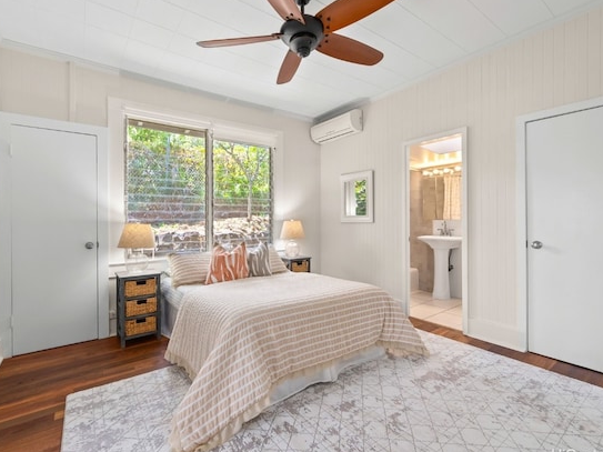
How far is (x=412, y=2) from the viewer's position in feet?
7.80

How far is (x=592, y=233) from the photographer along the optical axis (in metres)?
2.61

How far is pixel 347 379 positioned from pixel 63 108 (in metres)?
3.62

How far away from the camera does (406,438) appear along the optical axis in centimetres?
176

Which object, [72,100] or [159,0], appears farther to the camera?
[72,100]

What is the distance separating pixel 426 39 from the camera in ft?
9.46

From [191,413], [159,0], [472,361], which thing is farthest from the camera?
[472,361]

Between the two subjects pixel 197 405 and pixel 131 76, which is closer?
pixel 197 405

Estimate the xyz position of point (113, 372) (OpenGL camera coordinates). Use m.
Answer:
(-1.52, -1.18, -2.46)

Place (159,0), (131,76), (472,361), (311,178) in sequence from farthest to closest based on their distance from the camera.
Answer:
(311,178)
(131,76)
(472,361)
(159,0)

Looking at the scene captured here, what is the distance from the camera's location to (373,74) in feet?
11.6

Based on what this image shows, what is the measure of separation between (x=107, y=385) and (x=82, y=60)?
305cm

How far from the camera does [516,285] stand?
302 cm

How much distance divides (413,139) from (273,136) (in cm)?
191

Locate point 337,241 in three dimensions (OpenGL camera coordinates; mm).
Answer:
(535, -239, -4841)

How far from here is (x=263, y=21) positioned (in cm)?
254

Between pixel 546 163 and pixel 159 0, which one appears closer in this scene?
pixel 159 0

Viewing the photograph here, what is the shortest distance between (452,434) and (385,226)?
8.63 ft

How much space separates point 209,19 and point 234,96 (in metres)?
1.52

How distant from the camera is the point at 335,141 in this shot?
482cm

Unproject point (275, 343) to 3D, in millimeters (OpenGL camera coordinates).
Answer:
(-172, -771, -2046)

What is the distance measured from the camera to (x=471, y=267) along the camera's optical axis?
334 centimetres

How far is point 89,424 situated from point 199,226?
2.39m
